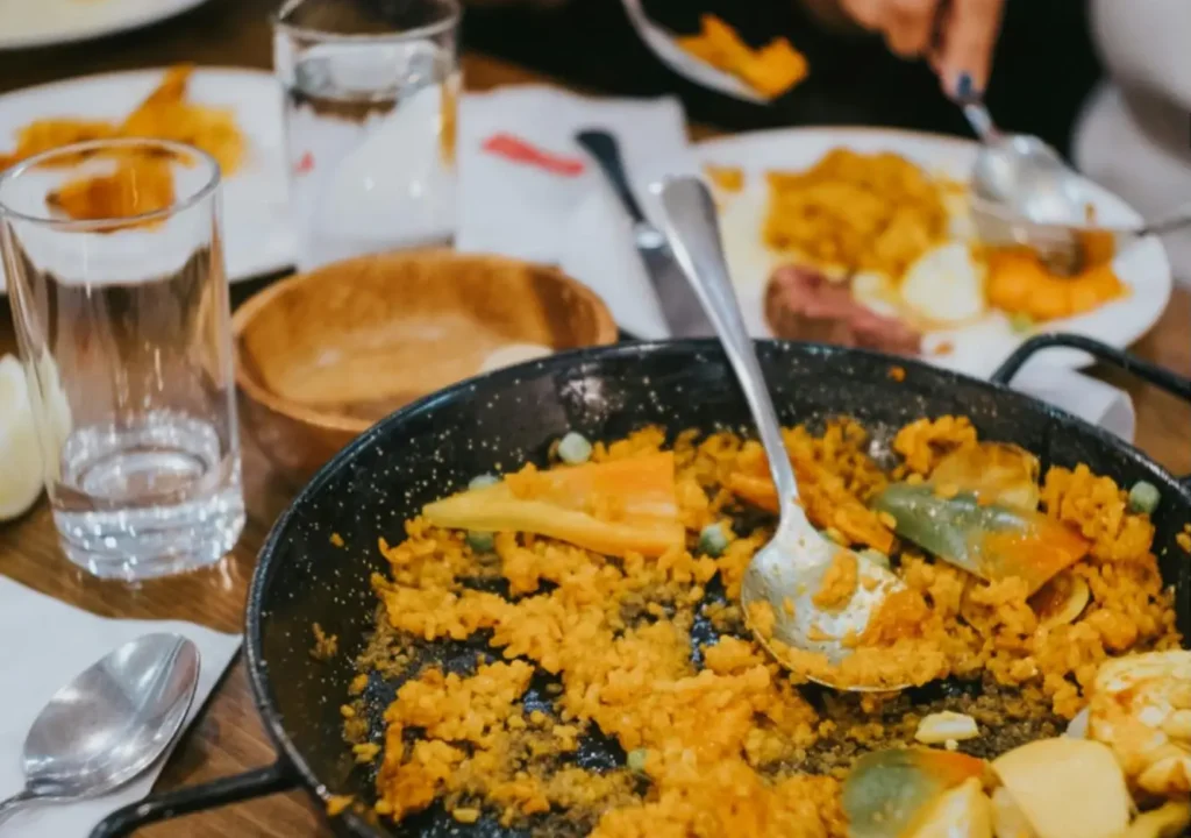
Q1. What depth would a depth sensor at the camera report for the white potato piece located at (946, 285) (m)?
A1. 0.854 m

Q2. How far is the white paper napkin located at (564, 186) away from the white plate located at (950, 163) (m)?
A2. 0.190 m

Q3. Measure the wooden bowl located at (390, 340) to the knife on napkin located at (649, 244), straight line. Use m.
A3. 0.137 m

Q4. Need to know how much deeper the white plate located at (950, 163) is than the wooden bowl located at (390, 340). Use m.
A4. 0.173 m

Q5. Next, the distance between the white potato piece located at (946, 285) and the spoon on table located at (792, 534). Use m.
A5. 0.225 m

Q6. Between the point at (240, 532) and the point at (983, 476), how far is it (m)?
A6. 0.269 m

